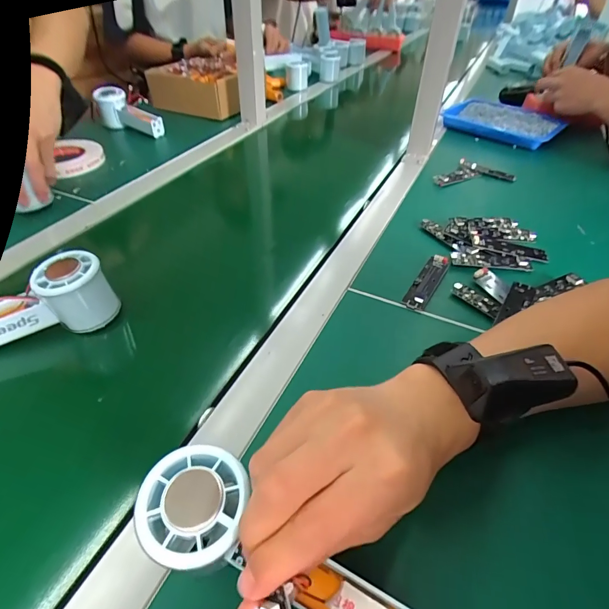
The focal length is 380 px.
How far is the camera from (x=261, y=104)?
2.442ft

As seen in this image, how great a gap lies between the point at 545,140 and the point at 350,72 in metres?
0.704

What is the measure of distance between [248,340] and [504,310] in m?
1.225

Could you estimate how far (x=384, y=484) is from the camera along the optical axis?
16.8 cm

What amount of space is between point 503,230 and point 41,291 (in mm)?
526

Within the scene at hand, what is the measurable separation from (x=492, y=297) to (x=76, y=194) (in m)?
0.573

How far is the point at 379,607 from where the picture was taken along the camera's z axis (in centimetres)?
18.8

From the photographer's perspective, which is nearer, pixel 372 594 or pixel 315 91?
pixel 372 594

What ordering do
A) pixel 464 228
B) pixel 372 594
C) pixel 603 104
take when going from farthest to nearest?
pixel 603 104, pixel 464 228, pixel 372 594

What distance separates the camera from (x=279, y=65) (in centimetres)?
93.8

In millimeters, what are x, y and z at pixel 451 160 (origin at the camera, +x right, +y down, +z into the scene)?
(275, -269, 708)

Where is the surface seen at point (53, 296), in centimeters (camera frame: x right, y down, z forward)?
(-21.5, -0.7, 32.5)

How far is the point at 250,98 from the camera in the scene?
0.727m

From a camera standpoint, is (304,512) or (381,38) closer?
(304,512)

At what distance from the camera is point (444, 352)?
25.8 centimetres

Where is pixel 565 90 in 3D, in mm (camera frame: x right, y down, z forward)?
(517, -425, 753)

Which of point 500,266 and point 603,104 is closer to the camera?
point 500,266

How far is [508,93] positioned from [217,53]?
70.8 cm

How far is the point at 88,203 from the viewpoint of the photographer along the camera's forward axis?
541mm

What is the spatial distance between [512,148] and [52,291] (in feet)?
2.631

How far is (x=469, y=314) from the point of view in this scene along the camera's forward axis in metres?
0.385

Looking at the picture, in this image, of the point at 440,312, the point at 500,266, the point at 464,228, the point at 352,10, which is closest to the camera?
the point at 440,312

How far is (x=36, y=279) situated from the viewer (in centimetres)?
33.4
